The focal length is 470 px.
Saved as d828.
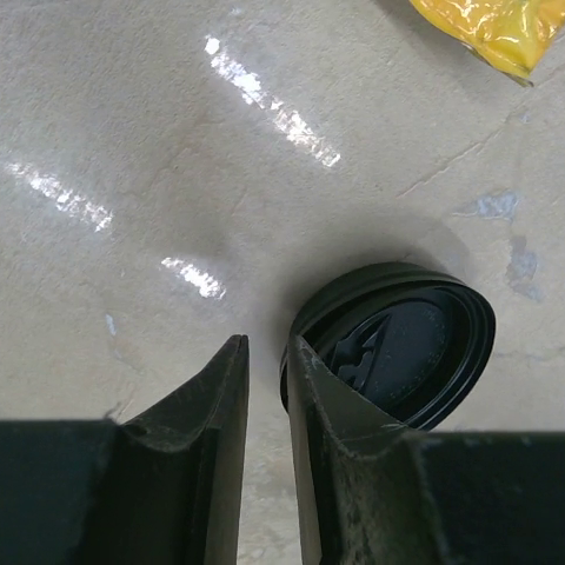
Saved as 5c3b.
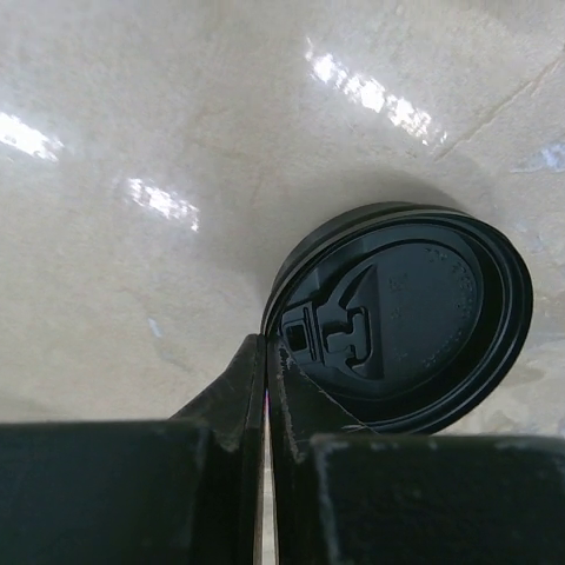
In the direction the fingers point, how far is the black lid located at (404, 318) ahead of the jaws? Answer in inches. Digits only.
0.9
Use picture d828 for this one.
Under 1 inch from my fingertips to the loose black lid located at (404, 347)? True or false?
false
